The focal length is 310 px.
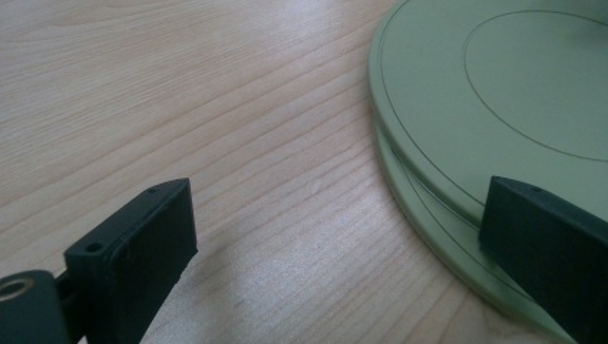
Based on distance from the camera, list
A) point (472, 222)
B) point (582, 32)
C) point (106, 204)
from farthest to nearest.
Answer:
point (582, 32) > point (106, 204) > point (472, 222)

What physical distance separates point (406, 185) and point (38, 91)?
17.2 cm

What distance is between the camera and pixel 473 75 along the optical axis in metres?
0.117

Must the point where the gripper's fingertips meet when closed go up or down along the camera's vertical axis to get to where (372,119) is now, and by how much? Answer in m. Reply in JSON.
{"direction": "up", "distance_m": 0.029}

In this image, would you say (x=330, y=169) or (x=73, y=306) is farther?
(x=330, y=169)

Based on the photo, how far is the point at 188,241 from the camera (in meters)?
0.080

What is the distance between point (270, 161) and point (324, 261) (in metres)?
0.045

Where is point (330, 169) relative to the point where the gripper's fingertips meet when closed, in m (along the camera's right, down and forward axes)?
(0.000, -0.007, 0.011)

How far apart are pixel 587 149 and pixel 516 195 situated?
1.92 inches

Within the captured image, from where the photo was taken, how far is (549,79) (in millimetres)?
117

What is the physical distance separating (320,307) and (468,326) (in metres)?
0.046

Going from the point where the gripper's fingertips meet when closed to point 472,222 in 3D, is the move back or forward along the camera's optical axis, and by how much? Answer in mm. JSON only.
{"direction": "back", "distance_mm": 23}

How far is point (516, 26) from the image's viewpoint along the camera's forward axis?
0.139 m

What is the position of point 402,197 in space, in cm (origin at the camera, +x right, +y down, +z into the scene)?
(3.4, 0.9, 10.7)

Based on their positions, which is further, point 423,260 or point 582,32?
point 582,32

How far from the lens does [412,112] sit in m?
0.105

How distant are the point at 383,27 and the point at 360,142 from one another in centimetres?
5.3

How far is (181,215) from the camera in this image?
0.247ft

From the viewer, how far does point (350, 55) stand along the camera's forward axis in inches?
6.13

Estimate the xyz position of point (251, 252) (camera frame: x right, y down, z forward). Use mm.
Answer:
(-18, 28, 108)

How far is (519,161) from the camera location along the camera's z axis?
9.6 centimetres

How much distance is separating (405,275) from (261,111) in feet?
0.290

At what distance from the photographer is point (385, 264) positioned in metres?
0.105

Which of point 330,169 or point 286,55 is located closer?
point 330,169

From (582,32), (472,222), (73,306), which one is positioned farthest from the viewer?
(582,32)

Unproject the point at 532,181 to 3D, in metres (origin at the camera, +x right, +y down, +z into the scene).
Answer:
(0.070, 0.003, 0.093)

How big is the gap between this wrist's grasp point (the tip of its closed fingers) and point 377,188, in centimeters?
1.9
